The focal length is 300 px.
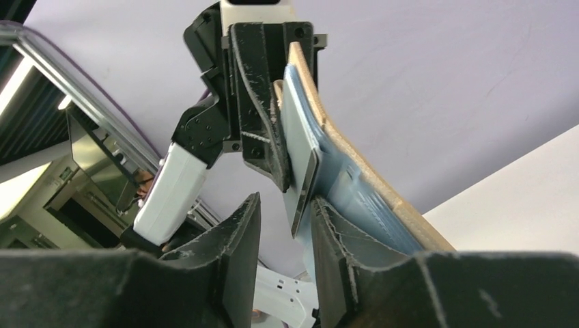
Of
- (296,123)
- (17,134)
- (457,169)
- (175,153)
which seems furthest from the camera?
(17,134)

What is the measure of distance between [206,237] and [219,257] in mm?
20

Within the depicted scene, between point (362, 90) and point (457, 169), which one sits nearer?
point (362, 90)

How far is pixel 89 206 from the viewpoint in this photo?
468.1cm

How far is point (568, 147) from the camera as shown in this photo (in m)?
0.538

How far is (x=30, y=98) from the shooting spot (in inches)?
119.55

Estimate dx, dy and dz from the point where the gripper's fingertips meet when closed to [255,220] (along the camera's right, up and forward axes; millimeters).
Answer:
(-10, -3, -42)

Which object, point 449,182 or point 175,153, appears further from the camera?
point 449,182

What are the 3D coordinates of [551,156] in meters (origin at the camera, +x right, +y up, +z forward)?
(0.495, 0.017, 0.550)

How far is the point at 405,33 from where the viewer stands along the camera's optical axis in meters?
0.573

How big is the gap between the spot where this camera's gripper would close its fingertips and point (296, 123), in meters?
0.038

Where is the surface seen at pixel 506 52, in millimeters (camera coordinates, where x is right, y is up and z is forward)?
(421, 218, 564)

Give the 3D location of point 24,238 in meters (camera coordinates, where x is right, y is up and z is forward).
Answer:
(-3.869, -1.071, 4.293)

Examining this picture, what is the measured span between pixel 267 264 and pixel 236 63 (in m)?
0.752

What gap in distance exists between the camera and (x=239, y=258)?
0.074 m

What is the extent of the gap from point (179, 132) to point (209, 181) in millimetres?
454

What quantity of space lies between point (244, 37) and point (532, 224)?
0.543 m

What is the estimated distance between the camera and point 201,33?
0.284 meters

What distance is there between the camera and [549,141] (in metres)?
0.577

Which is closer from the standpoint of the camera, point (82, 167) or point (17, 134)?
point (82, 167)

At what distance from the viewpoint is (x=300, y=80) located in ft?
0.482

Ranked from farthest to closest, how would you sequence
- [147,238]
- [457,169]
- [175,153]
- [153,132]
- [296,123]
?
[153,132], [457,169], [147,238], [175,153], [296,123]

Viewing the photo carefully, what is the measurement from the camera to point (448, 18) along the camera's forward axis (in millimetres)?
553

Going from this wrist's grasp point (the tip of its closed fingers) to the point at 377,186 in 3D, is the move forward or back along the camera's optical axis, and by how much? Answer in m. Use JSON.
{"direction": "back", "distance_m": 0.034}

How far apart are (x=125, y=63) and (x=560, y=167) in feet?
2.950

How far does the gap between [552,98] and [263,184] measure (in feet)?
2.101

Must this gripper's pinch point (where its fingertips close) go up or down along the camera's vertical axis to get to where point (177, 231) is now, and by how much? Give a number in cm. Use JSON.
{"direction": "down", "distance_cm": 8.9}
